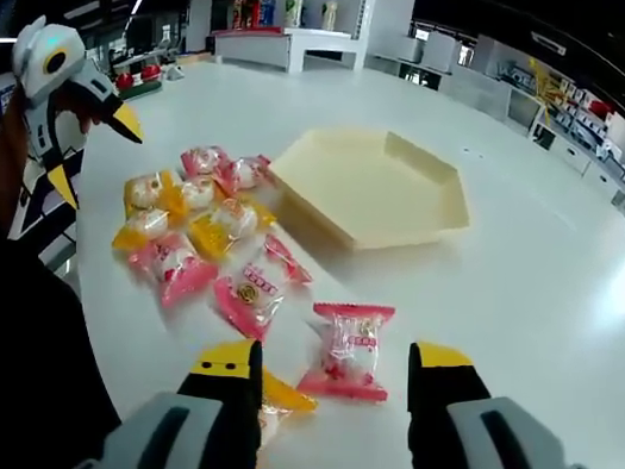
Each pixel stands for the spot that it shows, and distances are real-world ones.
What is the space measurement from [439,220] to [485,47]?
5.861m

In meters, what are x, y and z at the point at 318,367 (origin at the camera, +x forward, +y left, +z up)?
(0.140, -0.002, -0.082)

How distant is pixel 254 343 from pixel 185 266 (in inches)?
3.58

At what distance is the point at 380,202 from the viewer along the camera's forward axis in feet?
0.809

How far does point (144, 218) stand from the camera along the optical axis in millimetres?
187

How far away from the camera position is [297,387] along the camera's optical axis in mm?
128

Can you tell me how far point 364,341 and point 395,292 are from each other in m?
0.063

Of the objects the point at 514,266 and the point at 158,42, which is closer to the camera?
the point at 514,266

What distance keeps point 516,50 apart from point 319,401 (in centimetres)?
610.1

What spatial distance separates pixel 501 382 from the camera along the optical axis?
0.403 feet

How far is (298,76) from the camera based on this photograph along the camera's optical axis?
0.679 m

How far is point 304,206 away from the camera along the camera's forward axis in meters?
0.213

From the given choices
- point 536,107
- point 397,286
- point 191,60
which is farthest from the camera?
point 536,107

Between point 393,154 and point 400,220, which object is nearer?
point 400,220

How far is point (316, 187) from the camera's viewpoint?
0.257 m

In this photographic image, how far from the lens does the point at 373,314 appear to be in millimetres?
145

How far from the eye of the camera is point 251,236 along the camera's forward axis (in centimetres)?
20.8

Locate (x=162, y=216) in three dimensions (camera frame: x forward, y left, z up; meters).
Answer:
(0.196, 0.135, 0.015)

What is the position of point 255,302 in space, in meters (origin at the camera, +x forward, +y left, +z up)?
(0.152, 0.037, -0.043)

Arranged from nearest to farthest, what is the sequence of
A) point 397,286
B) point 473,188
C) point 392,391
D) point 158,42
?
point 392,391 → point 397,286 → point 473,188 → point 158,42

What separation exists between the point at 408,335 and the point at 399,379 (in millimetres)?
34

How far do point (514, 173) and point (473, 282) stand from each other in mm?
350

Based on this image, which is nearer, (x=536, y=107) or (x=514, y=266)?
(x=514, y=266)
